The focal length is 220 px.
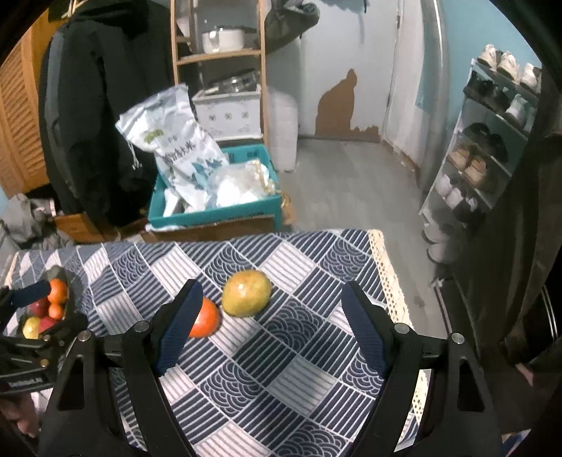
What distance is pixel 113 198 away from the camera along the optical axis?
59.1 cm

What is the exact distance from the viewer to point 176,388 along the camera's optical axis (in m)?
0.24

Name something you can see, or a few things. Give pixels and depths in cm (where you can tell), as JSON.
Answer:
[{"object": "bowl", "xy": [58, 272]}, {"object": "orange", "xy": [207, 320], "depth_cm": 28.1}, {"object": "mango", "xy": [247, 294], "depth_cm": 29.4}]

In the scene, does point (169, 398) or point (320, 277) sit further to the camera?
point (320, 277)

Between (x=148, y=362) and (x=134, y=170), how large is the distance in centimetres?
67.6

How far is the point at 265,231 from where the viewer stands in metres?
0.60

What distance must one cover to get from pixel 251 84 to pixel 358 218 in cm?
75.9

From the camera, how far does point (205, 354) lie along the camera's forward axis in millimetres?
284

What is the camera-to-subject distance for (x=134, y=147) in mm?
459

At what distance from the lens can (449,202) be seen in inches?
29.29

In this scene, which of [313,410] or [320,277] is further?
[320,277]

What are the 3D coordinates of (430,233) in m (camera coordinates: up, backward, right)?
(-0.028, -0.846, 0.766)

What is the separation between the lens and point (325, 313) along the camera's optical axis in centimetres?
32.3

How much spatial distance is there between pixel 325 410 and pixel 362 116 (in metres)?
1.75

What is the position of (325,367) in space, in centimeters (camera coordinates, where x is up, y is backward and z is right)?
(-20.7, -26.5, 7.9)

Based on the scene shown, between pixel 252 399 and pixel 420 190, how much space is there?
56.07 inches

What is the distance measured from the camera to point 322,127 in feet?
4.89

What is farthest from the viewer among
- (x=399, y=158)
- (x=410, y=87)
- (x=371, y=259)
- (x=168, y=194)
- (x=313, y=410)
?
(x=399, y=158)
